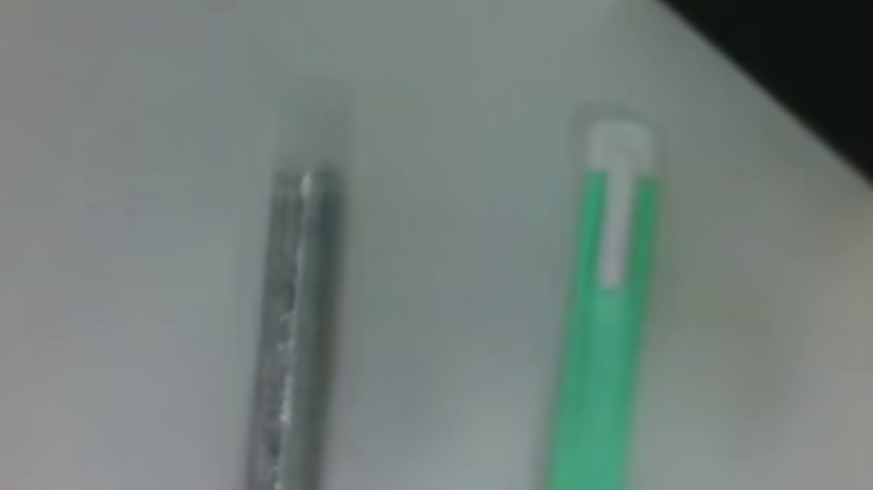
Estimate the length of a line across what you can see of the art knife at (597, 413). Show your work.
Actual size ≈ 1.5 cm
Endpoints: (559, 409), (634, 418)
Size in pixels = sqrt((634 - 559)^2 + (418 - 409)^2) = 76 px
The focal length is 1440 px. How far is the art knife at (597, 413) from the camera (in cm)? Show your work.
Depth = focal length * actual size / size in pixels = 1440 * 1.5 / 76 = 28.4 cm
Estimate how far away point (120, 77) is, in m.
0.315
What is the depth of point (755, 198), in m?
0.306
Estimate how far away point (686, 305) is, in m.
0.299
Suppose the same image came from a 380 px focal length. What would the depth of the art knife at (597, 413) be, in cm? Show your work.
Depth = focal length * actual size / size in pixels = 380 * 1.5 / 76 = 7.5 cm
